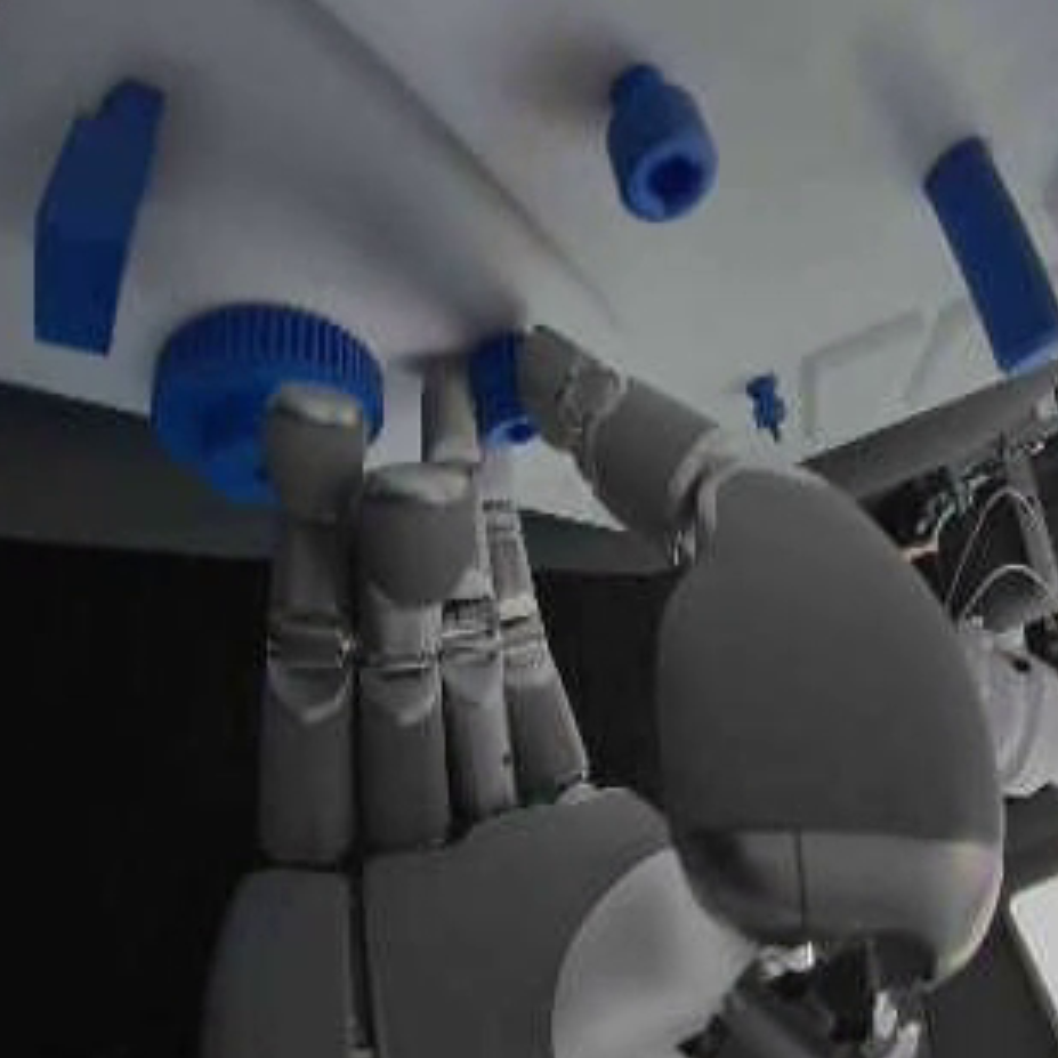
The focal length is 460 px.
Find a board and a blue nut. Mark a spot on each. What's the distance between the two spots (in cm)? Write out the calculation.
Board: pixel (474, 18), depth ≈ 3.9 cm
Blue nut: pixel (662, 142), depth ≈ 4.5 cm
Gap in the image plane ≈ 2.4 cm
Depth gap = 4.5 − 3.9 = 0.6 cm
Straight-line distance = √(gap in the image plane² + depth gap²) = √(2.4² + 0.6²) = 2.5 cm
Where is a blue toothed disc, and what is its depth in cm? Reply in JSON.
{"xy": [234, 388], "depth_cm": 8.1}
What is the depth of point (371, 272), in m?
0.085
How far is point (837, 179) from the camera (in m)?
0.073
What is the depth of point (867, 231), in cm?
8.7
